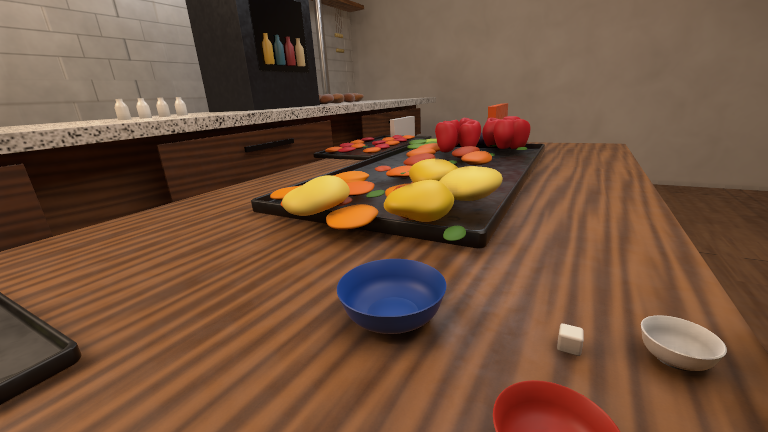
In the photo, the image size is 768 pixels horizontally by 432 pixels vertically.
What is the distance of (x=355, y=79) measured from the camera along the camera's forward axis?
5.33 m

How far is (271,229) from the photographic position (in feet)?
3.30

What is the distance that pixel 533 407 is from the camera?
1.244 ft

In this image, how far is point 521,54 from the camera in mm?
4139

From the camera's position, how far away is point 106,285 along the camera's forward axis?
2.411ft

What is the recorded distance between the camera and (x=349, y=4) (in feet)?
14.63

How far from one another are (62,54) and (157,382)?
2997mm

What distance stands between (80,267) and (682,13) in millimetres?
4970

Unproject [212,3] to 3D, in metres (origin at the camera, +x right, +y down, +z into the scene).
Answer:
(-1.041, -1.290, 2.058)

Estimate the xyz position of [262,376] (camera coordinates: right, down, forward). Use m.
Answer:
(-0.167, 0.221, 0.467)

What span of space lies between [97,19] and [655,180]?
18.053 feet

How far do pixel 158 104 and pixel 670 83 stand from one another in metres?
4.64

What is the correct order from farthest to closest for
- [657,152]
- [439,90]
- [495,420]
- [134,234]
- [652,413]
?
[439,90] > [657,152] > [134,234] > [652,413] > [495,420]

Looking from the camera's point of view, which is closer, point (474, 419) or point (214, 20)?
point (474, 419)

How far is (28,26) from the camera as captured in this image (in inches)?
86.08

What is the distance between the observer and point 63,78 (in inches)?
93.01

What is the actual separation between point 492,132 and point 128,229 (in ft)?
5.54

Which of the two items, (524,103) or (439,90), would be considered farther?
(439,90)

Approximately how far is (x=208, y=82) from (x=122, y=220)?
4.879ft

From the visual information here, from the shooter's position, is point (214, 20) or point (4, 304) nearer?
point (4, 304)

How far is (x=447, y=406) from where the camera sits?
40.7cm

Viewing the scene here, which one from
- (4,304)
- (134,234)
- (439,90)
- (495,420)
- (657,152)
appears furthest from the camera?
(439,90)

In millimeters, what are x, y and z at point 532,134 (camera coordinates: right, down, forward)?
(1910, -1048, 4360)
